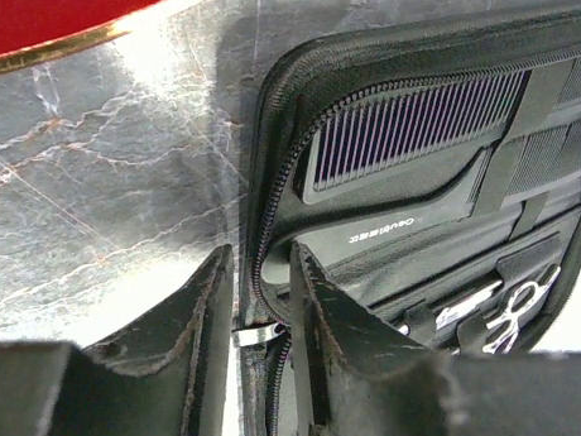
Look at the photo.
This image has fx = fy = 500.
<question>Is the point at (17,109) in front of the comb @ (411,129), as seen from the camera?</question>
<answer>Yes.</answer>
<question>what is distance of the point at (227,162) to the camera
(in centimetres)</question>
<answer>13.9 centimetres.</answer>
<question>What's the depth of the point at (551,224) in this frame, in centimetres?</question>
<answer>26.6 centimetres.</answer>
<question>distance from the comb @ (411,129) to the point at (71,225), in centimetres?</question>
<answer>9.7 centimetres.</answer>
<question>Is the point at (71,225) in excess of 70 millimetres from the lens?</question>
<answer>Yes.</answer>
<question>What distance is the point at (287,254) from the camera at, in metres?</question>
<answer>0.153 metres.</answer>
